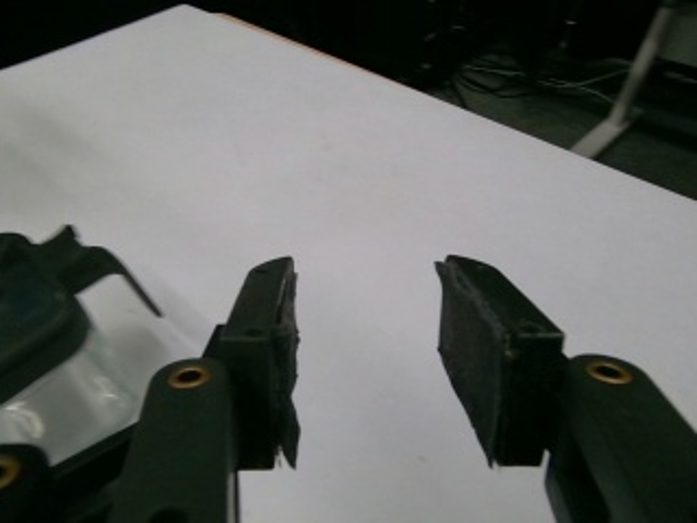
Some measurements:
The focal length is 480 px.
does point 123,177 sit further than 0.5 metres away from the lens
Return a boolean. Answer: false
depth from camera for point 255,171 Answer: roughly 37.5 centimetres
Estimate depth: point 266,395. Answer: roughly 7.0 centimetres
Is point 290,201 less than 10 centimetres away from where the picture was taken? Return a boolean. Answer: false
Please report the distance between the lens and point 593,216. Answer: roughly 34.4 centimetres
